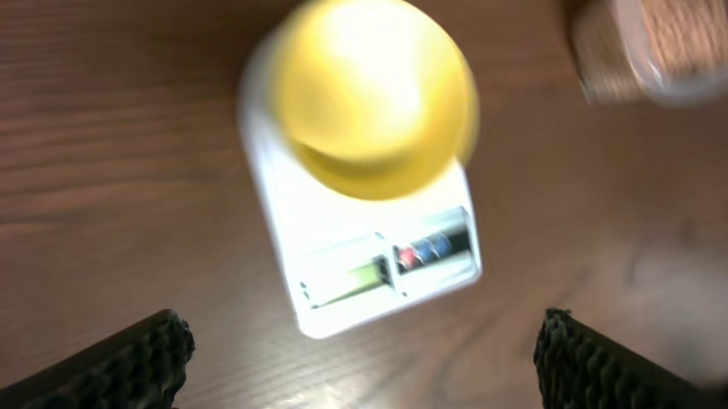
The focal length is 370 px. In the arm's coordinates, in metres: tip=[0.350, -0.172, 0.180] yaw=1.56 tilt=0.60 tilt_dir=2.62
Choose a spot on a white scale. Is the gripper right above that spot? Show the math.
White scale: pixel (375, 256)
Spot straight below the gripper: (289, 268)
Offset right in the image ≈ 0.063 m
Offset up in the image ≈ 0.007 m
Image right, in the arm's axes = (cos(yaw), sin(yaw)) = (cos(1.56), sin(1.56)) = (0.011, 1.000)
Image up, in the arm's axes = (-sin(yaw), cos(yaw)) = (-1.000, 0.011)
Move = offset right · image right + offset up · image up = 0.063 · (0.011, 1.000) + 0.007 · (-1.000, 0.011) = (-0.006, 0.063) m
Goal = tip + move = (0.350, -0.172) + (-0.006, 0.063) = (0.344, -0.109) m
Length of the move = √((-0.006)² + 0.063²) = 0.063 m
Lined up (within 0.02 m)? 0.063 ≥ 0.02, so no
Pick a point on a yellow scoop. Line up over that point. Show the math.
Yellow scoop: pixel (375, 100)
Spot straight below the gripper: (289, 268)
Offset right in the image ≈ 0.052 m
Offset up in the image ≈ 0.114 m
Image right, in the arm's axes = (cos(yaw), sin(yaw)) = (cos(1.56), sin(1.56)) = (0.011, 1.000)
Image up, in the arm's axes = (-sin(yaw), cos(yaw)) = (-1.000, 0.011)
Move = offset right · image right + offset up · image up = 0.052 · (0.011, 1.000) + 0.114 · (-1.000, 0.011) = (-0.113, 0.053) m
Goal = tip + move = (0.350, -0.172) + (-0.113, 0.053) = (0.237, -0.119) m
Length of the move = √((-0.113)² + 0.053²) = 0.125 m
Lined up before moving (within 0.02 m)? 0.125 ≥ 0.02, so no
